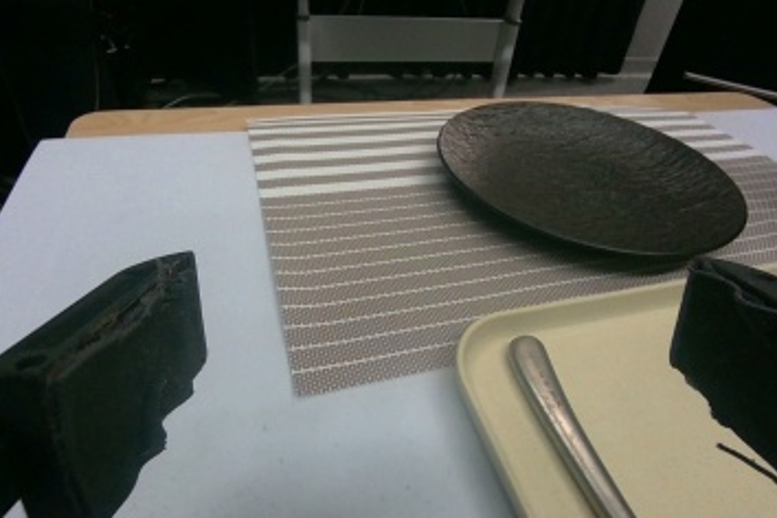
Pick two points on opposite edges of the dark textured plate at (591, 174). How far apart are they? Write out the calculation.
Physical size ≈ 20.2 cm
Edge pixels: (439, 135), (745, 222)
Size in pixels = sqrt((745 - 439)^2 + (222 - 135)^2) = 318 px
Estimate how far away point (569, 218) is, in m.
0.302
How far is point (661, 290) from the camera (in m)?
0.249
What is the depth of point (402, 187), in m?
0.330
